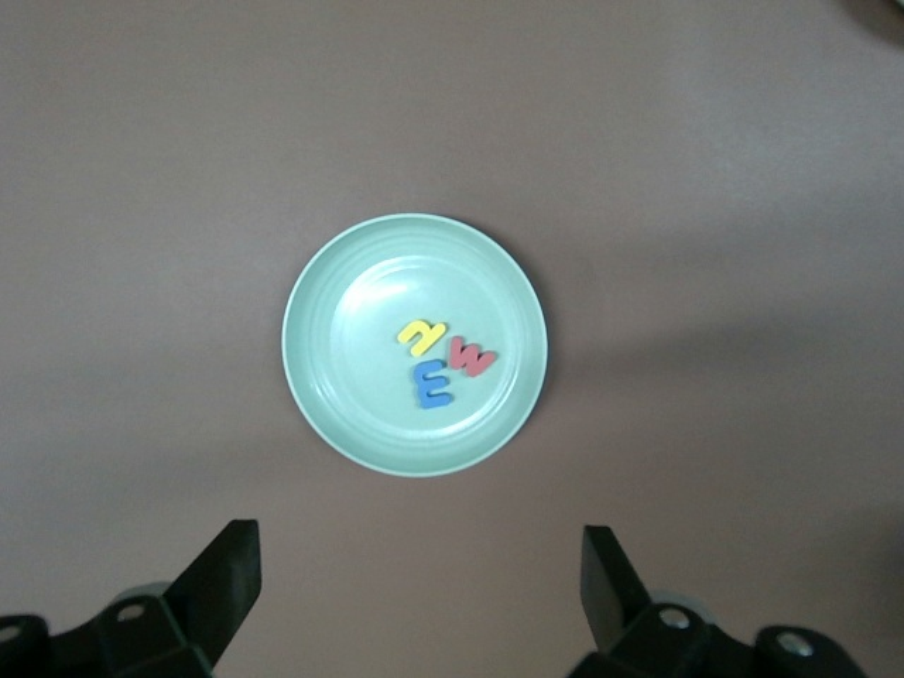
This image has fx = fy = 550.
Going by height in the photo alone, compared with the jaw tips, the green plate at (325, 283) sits higher.
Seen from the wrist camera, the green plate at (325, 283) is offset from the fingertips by 4 in left.
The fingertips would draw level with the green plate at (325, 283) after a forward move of 11 in.
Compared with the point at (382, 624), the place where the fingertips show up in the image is higher.
